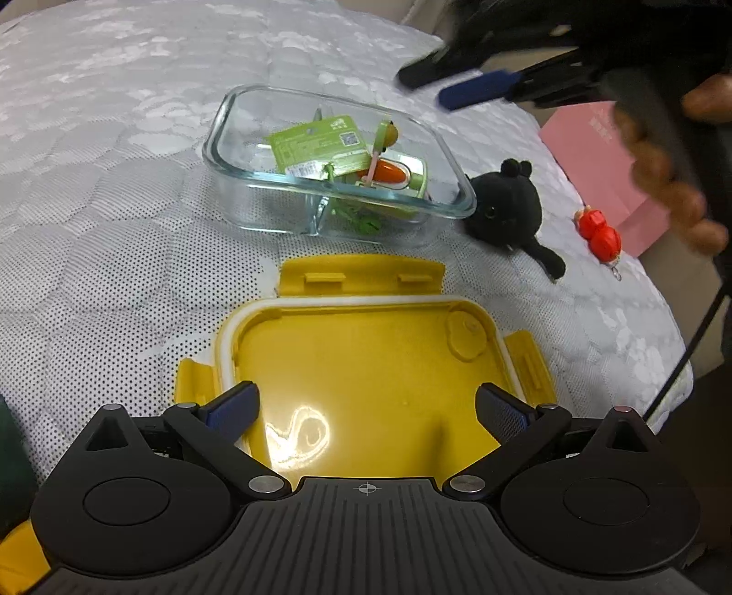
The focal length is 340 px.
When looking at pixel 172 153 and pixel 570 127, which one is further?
pixel 570 127

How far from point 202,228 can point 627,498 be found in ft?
0.796

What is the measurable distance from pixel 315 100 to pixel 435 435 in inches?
10.82

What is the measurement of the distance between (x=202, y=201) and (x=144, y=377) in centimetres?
13.2

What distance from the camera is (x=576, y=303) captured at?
1.057 feet

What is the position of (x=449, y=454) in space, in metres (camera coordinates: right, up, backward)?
(0.048, -0.087, -0.179)

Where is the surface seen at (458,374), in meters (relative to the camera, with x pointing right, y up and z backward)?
(0.059, -0.046, -0.210)

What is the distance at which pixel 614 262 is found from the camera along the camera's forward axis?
0.409m

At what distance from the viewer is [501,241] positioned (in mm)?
294

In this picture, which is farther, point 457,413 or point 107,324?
point 457,413

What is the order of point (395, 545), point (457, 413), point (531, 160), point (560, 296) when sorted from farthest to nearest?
point (531, 160), point (560, 296), point (457, 413), point (395, 545)

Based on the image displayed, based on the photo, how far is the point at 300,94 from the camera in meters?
0.253

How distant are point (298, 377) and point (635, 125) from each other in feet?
0.705

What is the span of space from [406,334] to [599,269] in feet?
1.166

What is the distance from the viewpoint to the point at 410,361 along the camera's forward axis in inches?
7.98

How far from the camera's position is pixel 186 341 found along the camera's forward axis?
0.164m

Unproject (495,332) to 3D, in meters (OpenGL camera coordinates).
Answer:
(0.093, -0.022, -0.234)

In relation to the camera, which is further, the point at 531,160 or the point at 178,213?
the point at 531,160

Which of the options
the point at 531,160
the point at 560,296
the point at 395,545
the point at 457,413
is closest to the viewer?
the point at 395,545

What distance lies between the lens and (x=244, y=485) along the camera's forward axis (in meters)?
0.061

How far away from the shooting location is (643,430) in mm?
67

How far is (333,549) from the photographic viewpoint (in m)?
0.044

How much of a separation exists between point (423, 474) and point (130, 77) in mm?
498
